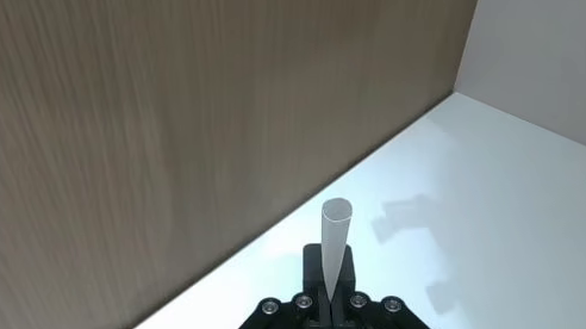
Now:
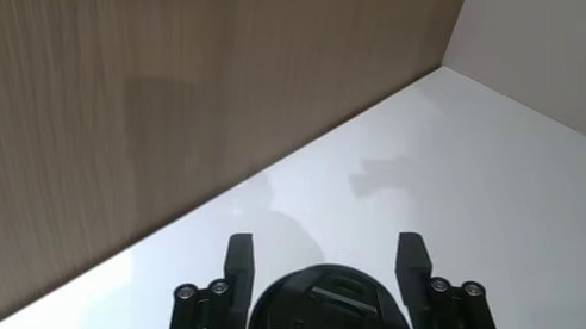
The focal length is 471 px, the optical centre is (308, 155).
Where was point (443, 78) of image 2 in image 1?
[456, 104]
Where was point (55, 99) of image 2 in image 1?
[111, 191]
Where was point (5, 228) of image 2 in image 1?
[76, 296]
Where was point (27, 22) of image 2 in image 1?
[88, 138]
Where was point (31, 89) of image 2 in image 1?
[92, 187]
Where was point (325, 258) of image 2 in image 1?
hidden
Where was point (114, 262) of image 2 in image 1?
[165, 312]
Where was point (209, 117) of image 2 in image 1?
[237, 181]
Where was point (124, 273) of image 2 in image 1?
[174, 322]
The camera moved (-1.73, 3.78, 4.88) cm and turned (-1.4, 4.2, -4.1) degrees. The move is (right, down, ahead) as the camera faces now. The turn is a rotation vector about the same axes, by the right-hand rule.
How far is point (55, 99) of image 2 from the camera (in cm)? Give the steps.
Same point in image 1: (111, 191)
Lens distortion: small
Corrected for the turn = (111, 191) rotated by (1.4, -4.2, 4.1) degrees = (68, 165)
Shift in y = 165 - 99 = 66 px
Pixels from centre = 165 - 155 = 10 px
Depth = (focal length * move down - pixels from centre * move ahead) / shift = (471 * 3.78 - 10 * 4.88) / 66 = (1780.38 - 48.8) / 66 = 1731.58 / 66 = 26.2 cm
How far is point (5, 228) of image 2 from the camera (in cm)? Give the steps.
Same point in image 1: (76, 296)
Lens distortion: small
Corrected for the turn = (76, 296) rotated by (1.4, -4.2, 4.1) degrees = (24, 270)
Shift in y = 270 - 228 = 42 px
Pixels from centre = 270 - 155 = 115 px
Depth = (focal length * move down - pixels from centre * move ahead) / shift = (471 * 3.78 - 115 * 4.88) / 42 = (1780.38 - 561.2) / 42 = 1219.18 / 42 = 29.0 cm
